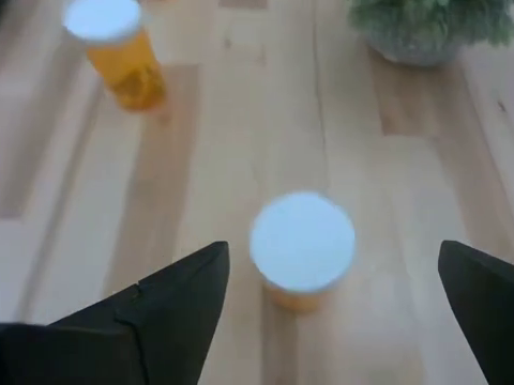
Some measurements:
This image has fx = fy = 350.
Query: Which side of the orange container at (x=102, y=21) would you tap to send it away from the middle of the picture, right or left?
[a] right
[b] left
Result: a
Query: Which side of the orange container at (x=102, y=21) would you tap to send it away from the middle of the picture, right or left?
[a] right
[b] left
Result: a
